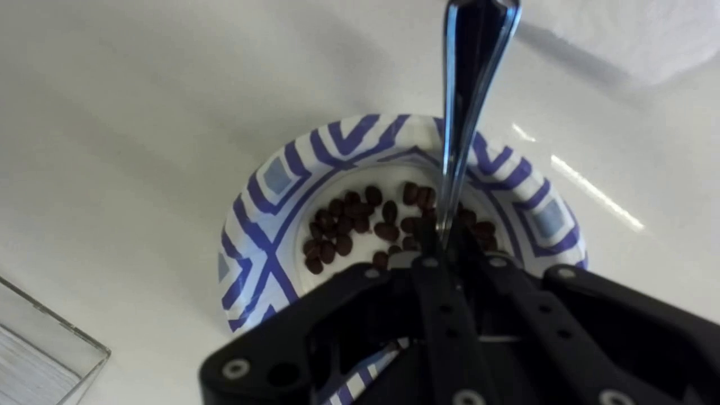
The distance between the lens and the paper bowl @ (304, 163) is 0.15 m.
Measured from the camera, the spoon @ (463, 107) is 0.13 m away.
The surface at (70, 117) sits 0.20 m from the camera.
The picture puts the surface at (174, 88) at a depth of 0.18 m.
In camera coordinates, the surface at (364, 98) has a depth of 0.17 m.
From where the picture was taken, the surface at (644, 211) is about 0.17 m away.
